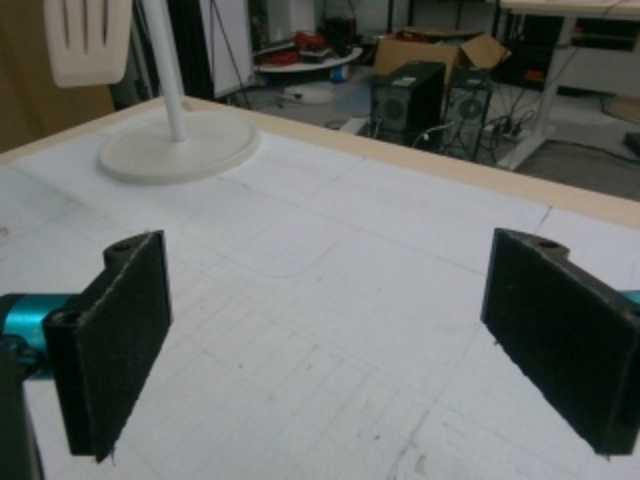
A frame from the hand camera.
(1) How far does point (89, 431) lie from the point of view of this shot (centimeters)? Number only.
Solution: 6.5
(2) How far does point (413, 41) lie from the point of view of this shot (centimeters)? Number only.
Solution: 260.0
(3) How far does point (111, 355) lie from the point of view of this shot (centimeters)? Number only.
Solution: 7.1
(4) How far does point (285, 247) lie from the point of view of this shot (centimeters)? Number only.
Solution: 38.2
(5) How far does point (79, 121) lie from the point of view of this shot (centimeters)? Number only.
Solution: 182.2
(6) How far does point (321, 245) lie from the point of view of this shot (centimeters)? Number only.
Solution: 38.5
